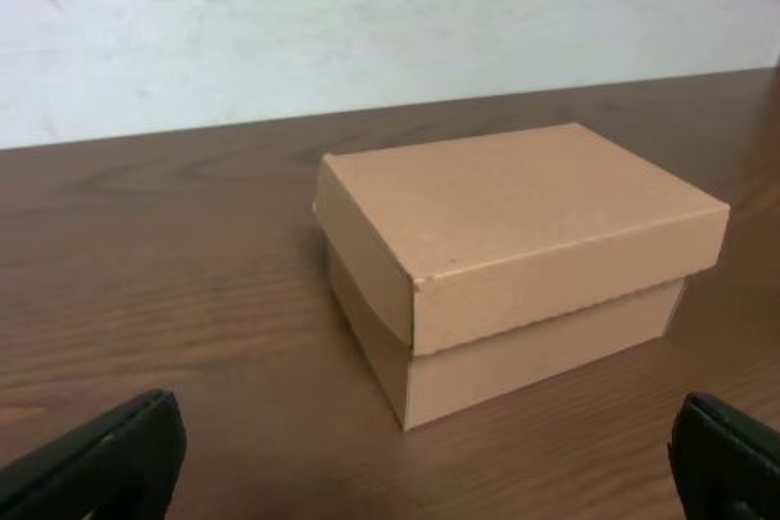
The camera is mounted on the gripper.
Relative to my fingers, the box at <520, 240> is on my right.
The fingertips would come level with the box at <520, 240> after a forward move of 0.16 meters.
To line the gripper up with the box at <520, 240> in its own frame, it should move 0.05 meters to the right and 0.04 meters down.
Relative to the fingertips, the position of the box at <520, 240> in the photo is higher.
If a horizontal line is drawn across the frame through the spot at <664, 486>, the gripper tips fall above it.
